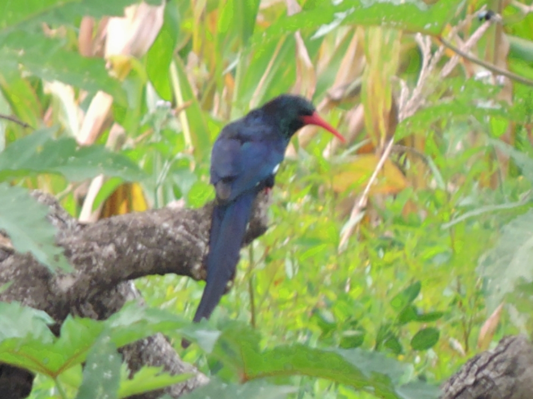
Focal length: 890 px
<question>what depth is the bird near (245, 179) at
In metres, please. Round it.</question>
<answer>It's 0.87 m away.</answer>
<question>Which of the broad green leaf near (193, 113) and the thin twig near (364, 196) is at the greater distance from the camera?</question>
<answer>the broad green leaf</answer>
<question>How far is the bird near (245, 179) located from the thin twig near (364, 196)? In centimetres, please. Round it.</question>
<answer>The distance is about 12 cm.</answer>
